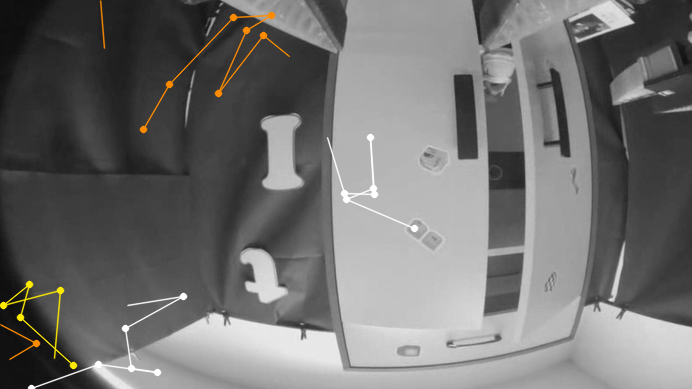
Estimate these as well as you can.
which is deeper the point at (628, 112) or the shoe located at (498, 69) The point at (628, 112).
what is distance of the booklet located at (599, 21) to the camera 16.6 inches.
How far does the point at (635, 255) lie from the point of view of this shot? 27.2 inches.
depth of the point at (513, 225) 26.6 inches.
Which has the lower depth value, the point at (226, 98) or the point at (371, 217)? The point at (371, 217).
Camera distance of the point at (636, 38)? 18.6 inches.
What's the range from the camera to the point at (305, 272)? 43.9 inches.
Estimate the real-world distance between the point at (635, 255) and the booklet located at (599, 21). 43.0 inches.
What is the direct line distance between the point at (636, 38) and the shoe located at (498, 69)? 35.8 inches.
